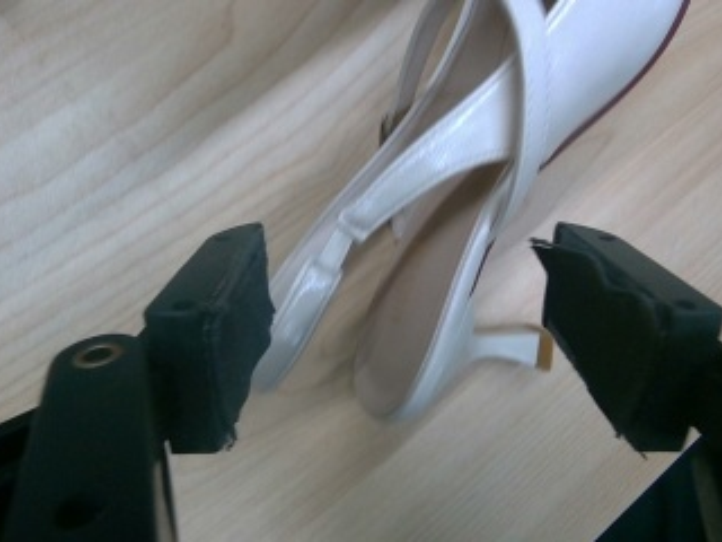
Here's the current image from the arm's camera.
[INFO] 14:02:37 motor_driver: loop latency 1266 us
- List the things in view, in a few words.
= White heeled sandals, dark gripper jaws
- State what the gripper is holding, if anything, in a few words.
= Nothing; the jaws are open.
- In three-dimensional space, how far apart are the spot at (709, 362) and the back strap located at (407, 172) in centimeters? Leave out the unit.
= 7.7
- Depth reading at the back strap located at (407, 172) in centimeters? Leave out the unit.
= 12.5
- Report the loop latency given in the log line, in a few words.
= 1266 us
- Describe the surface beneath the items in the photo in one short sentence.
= It is a light wood-grain surface.
